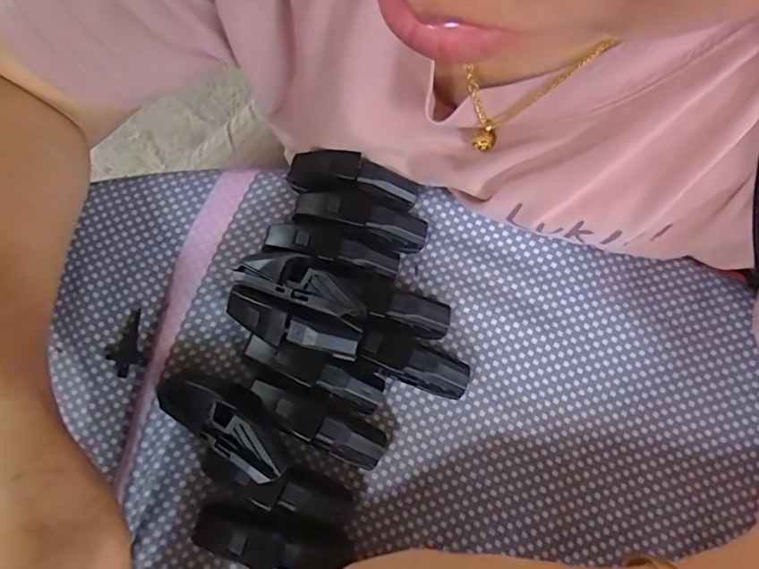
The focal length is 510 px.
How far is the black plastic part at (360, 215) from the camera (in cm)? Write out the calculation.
Opposite edges: (298, 196), (426, 238)
True size ~ 7.4 cm
Apparent size = sqrt((426 - 298)**2 + (238 - 196)**2) = 135 px
Distance = focal length * true size / apparent size = 510 * 7.4 / 135 = 28.0 cm
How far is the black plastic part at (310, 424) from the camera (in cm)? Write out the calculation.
Opposite edges: (250, 388), (385, 452)
True size ~ 7.3 cm
Apparent size = sqrt((385 - 250)**2 + (452 - 388)**2) = 149 px
Distance = focal length * true size / apparent size = 510 * 7.3 / 149 = 25.0 cm
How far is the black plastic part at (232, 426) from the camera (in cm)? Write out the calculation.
Opposite edges: (171, 376), (287, 468)
True size ~ 7.1 cm
Apparent size = sqrt((287 - 171)**2 + (468 - 376)**2) = 148 px
Distance = focal length * true size / apparent size = 510 * 7.1 / 148 = 24.5 cm
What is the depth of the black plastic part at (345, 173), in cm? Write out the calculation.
Opposite edges: (290, 167), (419, 187)
True size ~ 7.3 cm
Apparent size = sqrt((419 - 290)**2 + (187 - 167)**2) = 131 px
Distance = focal length * true size / apparent size = 510 * 7.3 / 131 = 28.4 cm
